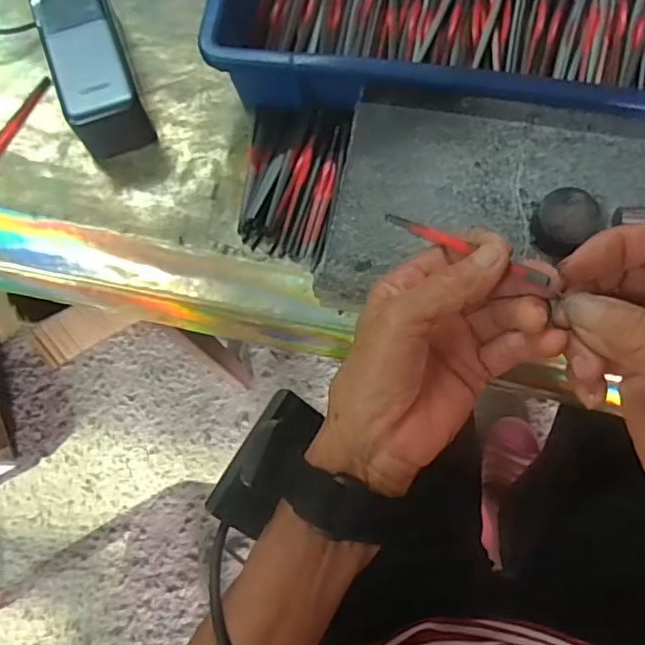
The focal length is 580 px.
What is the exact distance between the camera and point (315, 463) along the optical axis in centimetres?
24.8

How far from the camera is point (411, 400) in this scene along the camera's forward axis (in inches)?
9.56

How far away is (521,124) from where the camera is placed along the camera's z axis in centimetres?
39.3

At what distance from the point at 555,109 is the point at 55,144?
0.370 metres

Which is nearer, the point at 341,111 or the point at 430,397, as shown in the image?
the point at 430,397

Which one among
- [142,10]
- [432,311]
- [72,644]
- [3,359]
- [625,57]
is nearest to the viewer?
[432,311]

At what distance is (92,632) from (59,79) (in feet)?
2.609

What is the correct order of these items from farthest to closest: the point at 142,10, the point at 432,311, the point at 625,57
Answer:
the point at 142,10, the point at 625,57, the point at 432,311

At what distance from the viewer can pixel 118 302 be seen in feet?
1.522

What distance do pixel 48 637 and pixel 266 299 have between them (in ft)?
2.449

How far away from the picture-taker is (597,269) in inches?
8.97

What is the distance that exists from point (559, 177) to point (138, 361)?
75.7 cm

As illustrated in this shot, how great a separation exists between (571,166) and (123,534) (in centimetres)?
82.8

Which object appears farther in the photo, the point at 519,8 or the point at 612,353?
the point at 519,8

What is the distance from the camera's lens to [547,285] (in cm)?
23.6

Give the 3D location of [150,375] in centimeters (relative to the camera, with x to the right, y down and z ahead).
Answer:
(-28.1, 8.7, 95.4)

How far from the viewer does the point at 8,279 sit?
48.1 cm

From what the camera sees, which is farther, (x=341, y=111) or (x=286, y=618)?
(x=341, y=111)

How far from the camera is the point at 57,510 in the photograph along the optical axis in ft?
2.988

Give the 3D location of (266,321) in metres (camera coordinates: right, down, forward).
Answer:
(-0.043, 0.000, 0.449)

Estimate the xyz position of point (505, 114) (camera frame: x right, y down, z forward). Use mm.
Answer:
(123, -139, 395)

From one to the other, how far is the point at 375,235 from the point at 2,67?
1.103 ft

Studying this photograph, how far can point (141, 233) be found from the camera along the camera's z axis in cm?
44.4
